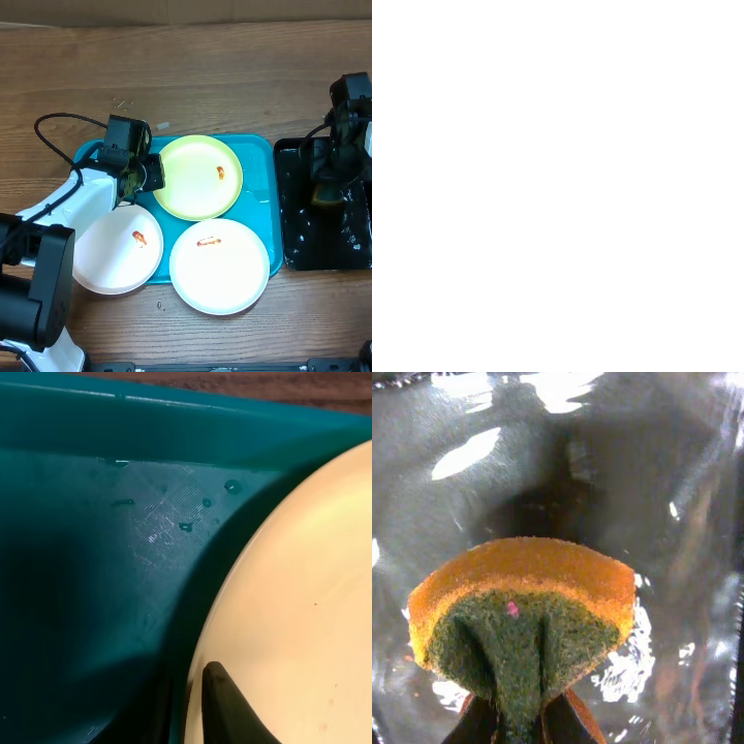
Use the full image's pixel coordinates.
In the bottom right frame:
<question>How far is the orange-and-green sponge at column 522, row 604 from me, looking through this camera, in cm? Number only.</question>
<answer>6.6</answer>
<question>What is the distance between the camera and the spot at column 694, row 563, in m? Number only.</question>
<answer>0.142</answer>
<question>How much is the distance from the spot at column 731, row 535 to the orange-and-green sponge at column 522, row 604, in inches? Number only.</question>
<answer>4.1</answer>
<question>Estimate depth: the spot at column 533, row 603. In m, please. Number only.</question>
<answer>0.066</answer>
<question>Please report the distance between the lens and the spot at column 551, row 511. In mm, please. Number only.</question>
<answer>130</answer>
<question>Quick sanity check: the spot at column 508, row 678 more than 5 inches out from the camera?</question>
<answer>no</answer>
